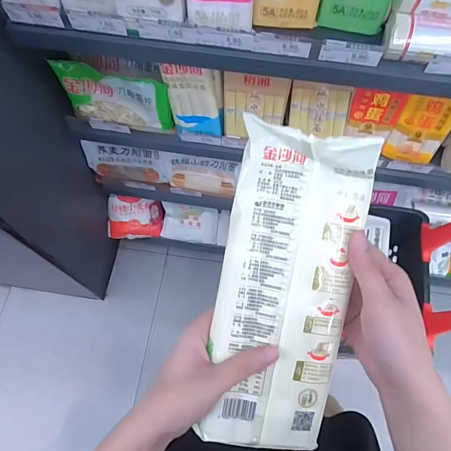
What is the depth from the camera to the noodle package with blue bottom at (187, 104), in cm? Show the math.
Edges: (191, 66), (191, 132)
Actual span across the view ≈ 15.0 cm
Span in pixels = 132 - 66 = 66 px
Focal length ≈ 380 px
Depth = focal length · actual span / span in pixels = 380 · 15.0 / 66 = 86.4 cm
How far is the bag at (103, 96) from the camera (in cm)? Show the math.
Edges: (48, 60), (172, 129)
Actual span across the view ≈ 33.9 cm
Span in pixels = √((172 - 48)² + (129 - 60)²) = 142 px
Depth = focal length · actual span / span in pixels = 380 · 33.9 / 142 = 90.7 cm
